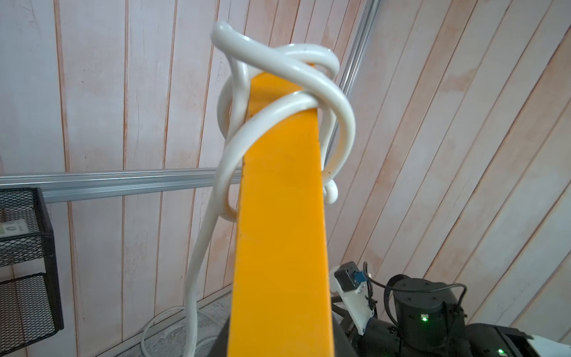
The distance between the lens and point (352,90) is 78 centimetres.
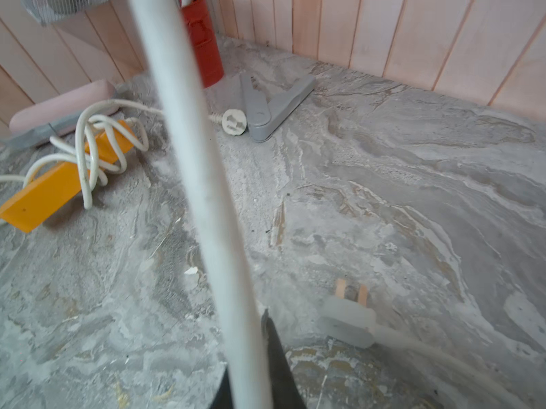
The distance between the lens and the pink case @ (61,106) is 37 centimetres.
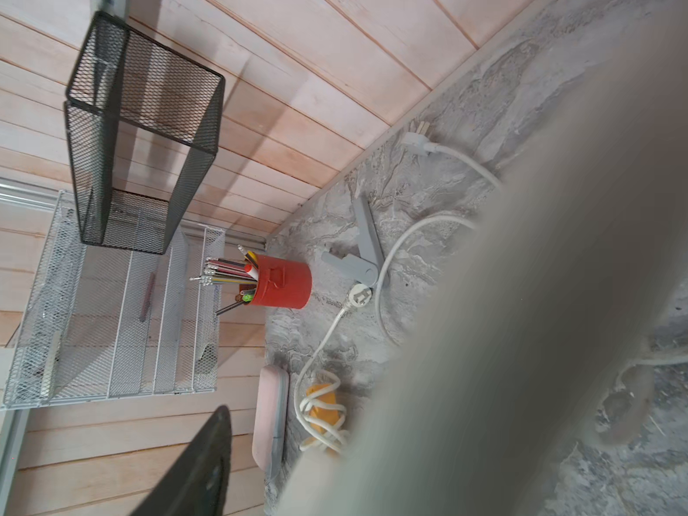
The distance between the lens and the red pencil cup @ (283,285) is 54 centimetres.
